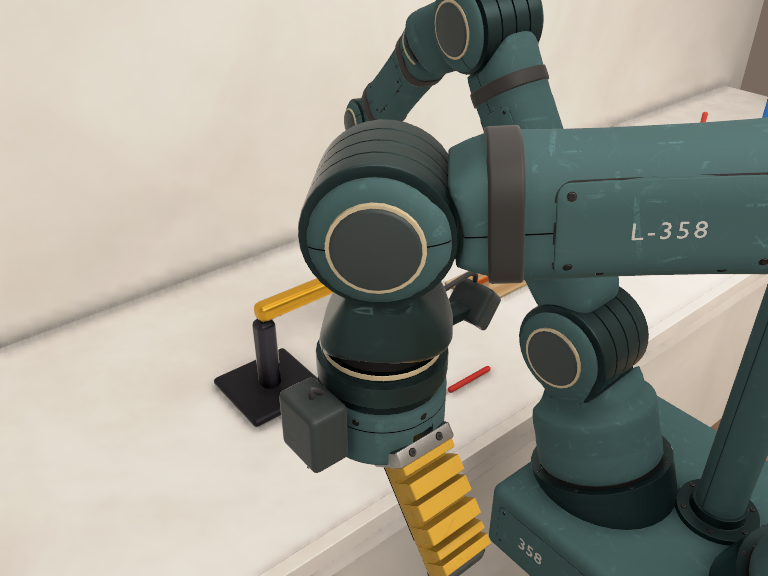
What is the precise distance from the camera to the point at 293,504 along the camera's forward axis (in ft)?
3.042

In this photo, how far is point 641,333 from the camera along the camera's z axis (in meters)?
0.797

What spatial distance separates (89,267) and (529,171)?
3.604ft

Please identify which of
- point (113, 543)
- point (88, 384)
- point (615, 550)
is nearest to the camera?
point (615, 550)

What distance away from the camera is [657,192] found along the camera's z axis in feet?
0.967

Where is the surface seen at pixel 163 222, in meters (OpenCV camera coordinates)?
(-0.394, -0.117, 1.295)

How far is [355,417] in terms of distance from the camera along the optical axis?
36.6 centimetres

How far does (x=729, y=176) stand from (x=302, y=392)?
0.218 meters

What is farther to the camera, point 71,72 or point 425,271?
point 71,72

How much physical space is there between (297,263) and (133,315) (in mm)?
326

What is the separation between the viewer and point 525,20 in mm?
746

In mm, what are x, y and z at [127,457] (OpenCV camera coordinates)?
(-352, 233, 995)

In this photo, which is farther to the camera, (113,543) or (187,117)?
(187,117)

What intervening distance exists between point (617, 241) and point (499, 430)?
0.755 metres

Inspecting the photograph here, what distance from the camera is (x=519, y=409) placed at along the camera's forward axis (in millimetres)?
1077

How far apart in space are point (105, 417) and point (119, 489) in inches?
5.88

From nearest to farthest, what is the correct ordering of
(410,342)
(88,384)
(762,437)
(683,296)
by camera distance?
(410,342)
(762,437)
(88,384)
(683,296)

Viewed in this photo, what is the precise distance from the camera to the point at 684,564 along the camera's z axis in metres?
0.767

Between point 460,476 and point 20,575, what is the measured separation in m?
0.683

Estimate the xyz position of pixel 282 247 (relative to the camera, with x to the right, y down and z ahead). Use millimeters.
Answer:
(-208, -83, 1485)

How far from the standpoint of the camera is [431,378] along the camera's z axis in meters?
0.361

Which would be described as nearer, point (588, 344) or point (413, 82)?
point (588, 344)

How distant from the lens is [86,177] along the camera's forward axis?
3.844ft
